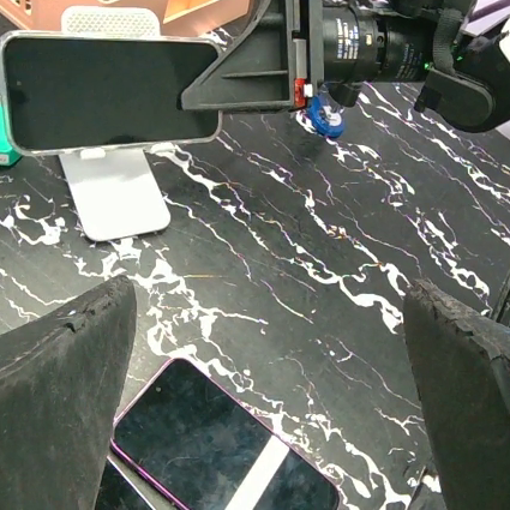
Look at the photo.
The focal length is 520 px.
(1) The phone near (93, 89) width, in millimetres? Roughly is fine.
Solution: 71 millimeters
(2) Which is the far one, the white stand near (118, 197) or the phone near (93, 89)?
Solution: the white stand
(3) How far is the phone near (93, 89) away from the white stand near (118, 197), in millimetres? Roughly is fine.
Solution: 92 millimeters
